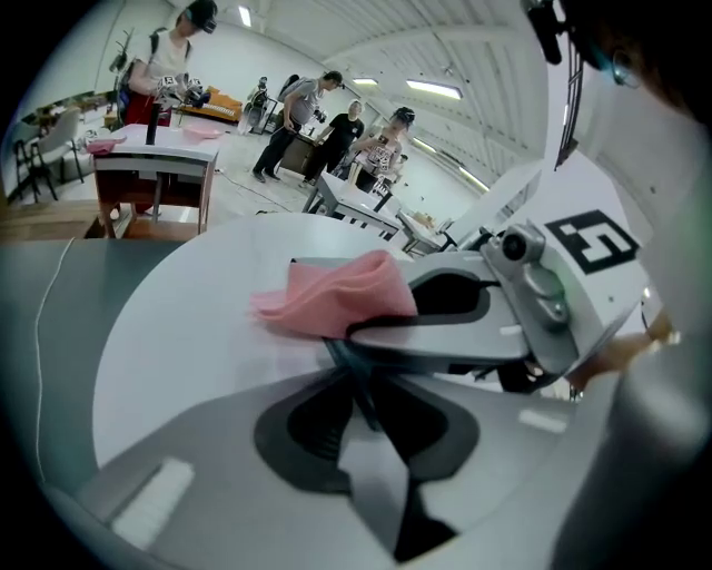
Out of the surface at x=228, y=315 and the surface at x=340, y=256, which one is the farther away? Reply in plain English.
I'd go with the surface at x=340, y=256.
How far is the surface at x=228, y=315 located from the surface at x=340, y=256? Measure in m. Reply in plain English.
roughly 0.139 m
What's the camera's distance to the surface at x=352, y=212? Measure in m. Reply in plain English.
Looks like 1.076 m.
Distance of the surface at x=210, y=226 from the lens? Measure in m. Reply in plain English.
It's 1.125 m away.
